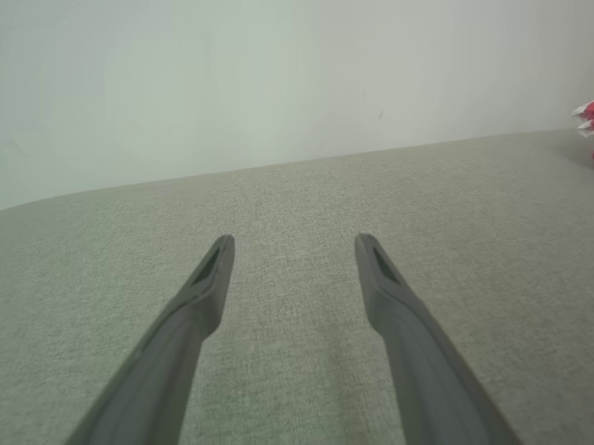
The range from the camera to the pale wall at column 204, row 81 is 47.5 cm.
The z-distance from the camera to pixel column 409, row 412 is 6.8 cm.
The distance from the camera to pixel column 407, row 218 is 24.3 cm.
